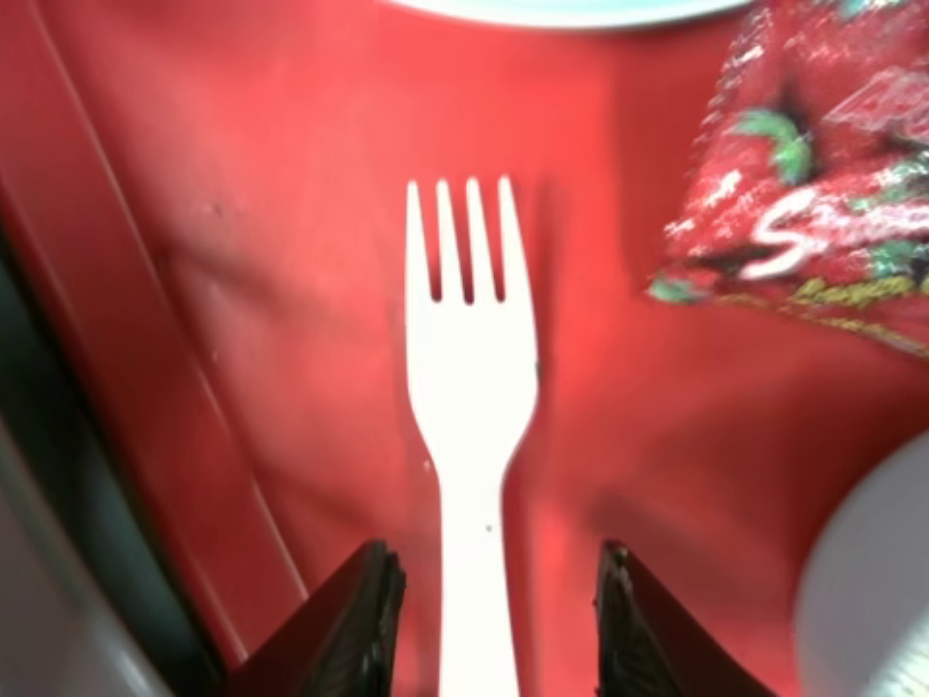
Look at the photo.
<question>Is the shiny red wrapper at (899, 210) over to the left of my hand? Write 1 for yes and 0 for no.</question>
<answer>0</answer>
<question>in the photo, does the shiny red wrapper at (899, 210) have to go down or up to get to the white plastic utensil at (469, 337)?</question>
<answer>down</answer>
<question>one word, left or right: which side of the white plastic utensil at (469, 337) is the shiny red wrapper at (899, 210) on in the picture?</question>
<answer>right</answer>
<question>If the gripper moves 8 cm forward, will its fingertips overshoot the white plastic utensil at (469, 337)? Write 1 for yes and 0 for no.</question>
<answer>1</answer>
